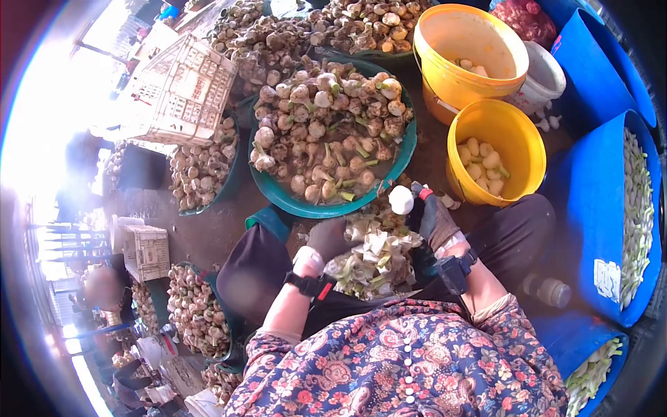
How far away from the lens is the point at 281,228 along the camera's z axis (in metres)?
0.62

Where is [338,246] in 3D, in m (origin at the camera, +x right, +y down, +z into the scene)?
(-0.020, 0.063, 0.418)

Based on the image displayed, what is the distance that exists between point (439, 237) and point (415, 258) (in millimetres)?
317

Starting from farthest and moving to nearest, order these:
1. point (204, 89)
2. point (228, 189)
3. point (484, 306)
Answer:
point (228, 189), point (204, 89), point (484, 306)

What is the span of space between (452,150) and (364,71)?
37.6 centimetres

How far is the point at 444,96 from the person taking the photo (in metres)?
0.49

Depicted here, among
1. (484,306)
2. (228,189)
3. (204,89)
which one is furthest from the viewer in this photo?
(228,189)

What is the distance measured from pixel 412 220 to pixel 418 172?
327 millimetres

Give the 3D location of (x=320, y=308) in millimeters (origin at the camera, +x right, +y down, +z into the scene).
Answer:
(-72, 238, 502)

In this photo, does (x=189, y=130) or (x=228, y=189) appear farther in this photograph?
(x=228, y=189)

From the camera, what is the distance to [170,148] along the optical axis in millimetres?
1215

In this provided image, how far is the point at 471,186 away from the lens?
413mm

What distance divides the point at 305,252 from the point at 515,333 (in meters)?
0.38

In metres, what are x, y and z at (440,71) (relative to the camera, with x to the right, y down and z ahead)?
(0.207, -0.322, 0.371)

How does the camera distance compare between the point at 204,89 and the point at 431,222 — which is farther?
the point at 204,89

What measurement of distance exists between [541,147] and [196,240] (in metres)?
1.57

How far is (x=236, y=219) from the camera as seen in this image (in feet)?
3.02

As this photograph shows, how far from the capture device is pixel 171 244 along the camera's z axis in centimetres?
113.4

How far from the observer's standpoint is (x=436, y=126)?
662 millimetres

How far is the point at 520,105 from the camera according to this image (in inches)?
20.76

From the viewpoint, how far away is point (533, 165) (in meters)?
0.40

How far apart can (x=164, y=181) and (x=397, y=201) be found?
1.65 metres
